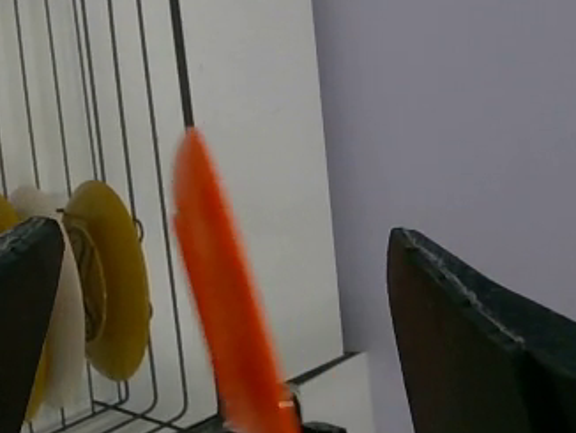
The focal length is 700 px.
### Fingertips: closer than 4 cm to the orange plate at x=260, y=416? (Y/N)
N

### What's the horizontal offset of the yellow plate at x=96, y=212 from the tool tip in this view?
left: 10.2 cm

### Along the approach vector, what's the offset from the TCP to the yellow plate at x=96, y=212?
approximately 19.7 cm

